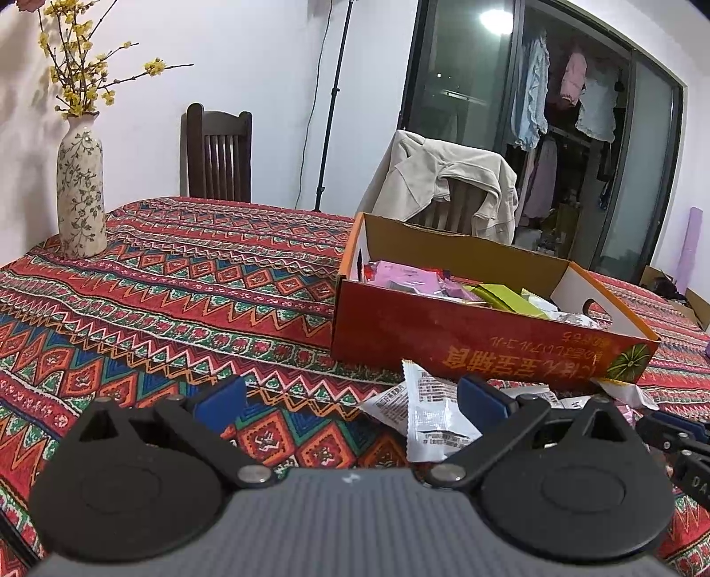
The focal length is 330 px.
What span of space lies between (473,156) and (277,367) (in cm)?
114.0

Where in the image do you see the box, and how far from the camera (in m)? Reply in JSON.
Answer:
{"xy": [466, 337], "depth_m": 0.232}

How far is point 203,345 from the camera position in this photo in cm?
24.1

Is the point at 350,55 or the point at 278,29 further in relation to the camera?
the point at 350,55

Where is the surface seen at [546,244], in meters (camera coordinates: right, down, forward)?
(2.324, -0.613, 3.461)

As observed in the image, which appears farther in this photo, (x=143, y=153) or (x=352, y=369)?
(x=143, y=153)

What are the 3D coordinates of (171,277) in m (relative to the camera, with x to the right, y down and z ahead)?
(-0.201, -0.020, 0.330)

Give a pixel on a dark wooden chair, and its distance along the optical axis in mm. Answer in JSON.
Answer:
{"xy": [218, 155], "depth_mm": 862}

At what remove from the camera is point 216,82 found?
0.760 metres

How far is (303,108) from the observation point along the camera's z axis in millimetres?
1479

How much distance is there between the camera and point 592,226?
2906 millimetres

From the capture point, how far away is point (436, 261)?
440mm

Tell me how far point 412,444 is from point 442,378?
100 millimetres

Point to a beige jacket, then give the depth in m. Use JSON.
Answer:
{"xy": [443, 187], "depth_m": 1.132}

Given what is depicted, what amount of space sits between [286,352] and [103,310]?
0.185m

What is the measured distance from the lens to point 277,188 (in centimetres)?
149.5

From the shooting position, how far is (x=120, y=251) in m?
0.358

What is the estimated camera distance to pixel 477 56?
5.168 feet

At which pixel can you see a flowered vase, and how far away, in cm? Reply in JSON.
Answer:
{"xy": [80, 195], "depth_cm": 29.8}

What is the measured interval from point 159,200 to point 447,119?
5.887ft

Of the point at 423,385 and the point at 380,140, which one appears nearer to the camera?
the point at 423,385
